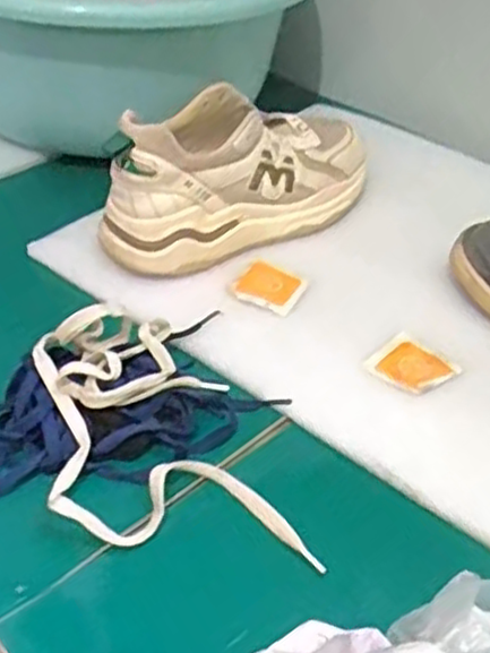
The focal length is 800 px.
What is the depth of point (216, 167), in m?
0.562
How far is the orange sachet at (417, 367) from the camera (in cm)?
51.1
